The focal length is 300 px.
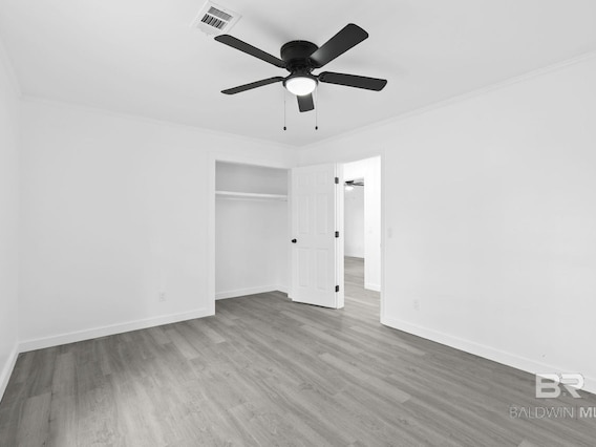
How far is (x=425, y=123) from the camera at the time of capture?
136 inches

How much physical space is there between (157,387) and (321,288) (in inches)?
106

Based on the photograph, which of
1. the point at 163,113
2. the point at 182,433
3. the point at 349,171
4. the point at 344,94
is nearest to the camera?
the point at 182,433

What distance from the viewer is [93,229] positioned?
3.63m

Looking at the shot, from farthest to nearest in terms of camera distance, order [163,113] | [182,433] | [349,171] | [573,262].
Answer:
[349,171], [163,113], [573,262], [182,433]

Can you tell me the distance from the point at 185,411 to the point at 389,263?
2.71 m

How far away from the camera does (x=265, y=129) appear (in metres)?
4.36

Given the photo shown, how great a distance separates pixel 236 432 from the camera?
1.96 m

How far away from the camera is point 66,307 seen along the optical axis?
11.4 ft

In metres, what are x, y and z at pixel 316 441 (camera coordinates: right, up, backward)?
(0.12, -1.33, -1.85)

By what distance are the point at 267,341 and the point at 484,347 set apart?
2256 millimetres

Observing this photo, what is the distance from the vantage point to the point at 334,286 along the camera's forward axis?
4.58 metres

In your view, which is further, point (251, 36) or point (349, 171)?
point (349, 171)

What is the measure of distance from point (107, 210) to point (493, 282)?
433 centimetres

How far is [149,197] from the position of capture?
13.0ft

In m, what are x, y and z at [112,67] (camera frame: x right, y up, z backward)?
(-1.57, 1.33, -2.65)

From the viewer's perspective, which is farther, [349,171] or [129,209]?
[349,171]

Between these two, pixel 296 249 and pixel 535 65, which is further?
pixel 296 249

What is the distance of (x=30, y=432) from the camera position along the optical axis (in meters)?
2.04

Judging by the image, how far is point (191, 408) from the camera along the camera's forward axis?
2.23 metres

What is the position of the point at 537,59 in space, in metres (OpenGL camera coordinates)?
(1.96, 1.34, -2.38)

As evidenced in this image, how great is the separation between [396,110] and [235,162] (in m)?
2.44

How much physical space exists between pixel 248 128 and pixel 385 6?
277 centimetres
